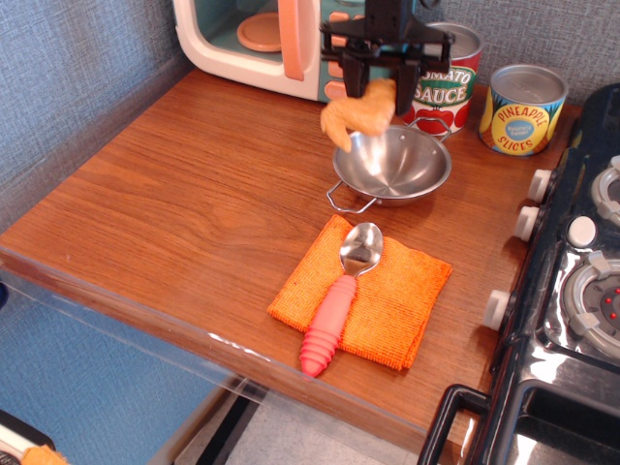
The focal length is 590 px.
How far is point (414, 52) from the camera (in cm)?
44.9
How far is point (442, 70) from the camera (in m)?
0.452
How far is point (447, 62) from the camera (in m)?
0.447
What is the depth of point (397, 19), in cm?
42.8
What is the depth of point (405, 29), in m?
0.450
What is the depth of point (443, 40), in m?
0.435
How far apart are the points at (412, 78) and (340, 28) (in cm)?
6.8
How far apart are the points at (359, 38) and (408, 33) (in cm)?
3.7
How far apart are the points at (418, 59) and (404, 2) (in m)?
0.043
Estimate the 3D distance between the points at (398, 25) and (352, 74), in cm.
5.5
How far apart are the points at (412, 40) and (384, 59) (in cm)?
3.0
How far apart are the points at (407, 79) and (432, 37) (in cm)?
3.6
